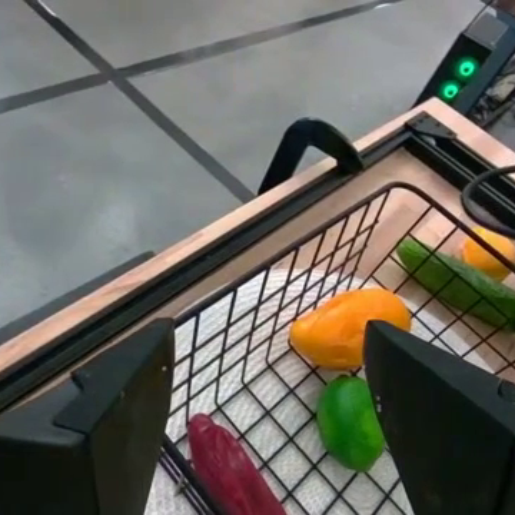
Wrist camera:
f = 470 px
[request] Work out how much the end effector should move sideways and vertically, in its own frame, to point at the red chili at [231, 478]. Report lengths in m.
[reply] 0.014 m to the left and 0.173 m down
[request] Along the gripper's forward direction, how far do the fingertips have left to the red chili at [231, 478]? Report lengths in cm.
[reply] 13.0 cm
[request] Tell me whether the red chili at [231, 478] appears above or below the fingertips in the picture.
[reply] below
